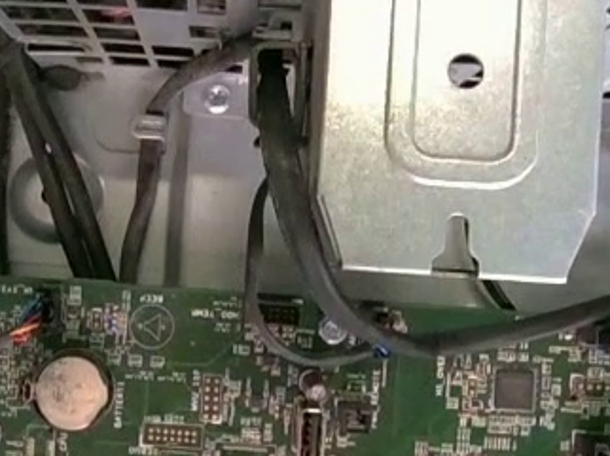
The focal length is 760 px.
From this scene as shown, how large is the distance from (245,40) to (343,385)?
0.098m

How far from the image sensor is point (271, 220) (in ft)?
0.737

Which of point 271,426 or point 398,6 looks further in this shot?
point 271,426

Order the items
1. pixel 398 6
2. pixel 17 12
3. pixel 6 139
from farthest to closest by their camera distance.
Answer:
pixel 6 139
pixel 17 12
pixel 398 6

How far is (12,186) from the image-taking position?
219mm

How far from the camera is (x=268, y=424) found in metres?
0.209

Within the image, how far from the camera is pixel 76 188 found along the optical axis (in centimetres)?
21.4

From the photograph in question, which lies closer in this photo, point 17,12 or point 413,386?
point 17,12

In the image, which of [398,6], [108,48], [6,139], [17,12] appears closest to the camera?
[398,6]

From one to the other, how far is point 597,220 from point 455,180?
12.0 cm

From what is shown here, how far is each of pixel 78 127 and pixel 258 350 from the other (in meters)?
0.087

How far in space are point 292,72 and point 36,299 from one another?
8.8 cm

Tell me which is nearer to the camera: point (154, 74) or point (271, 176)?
point (271, 176)

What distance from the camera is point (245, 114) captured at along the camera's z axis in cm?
22.4

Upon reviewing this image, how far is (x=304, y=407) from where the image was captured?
20.1cm

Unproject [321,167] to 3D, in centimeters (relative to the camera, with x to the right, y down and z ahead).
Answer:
(0.2, -1.0, 13.1)

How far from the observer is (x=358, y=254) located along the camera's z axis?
0.430 feet

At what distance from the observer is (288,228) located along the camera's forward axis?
0.141m

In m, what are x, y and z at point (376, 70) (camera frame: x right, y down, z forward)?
(0.012, -0.027, 0.132)

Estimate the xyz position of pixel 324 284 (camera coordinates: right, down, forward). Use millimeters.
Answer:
(4, 11, 147)

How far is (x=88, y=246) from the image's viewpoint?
0.215 metres

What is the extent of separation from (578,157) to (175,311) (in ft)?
0.378
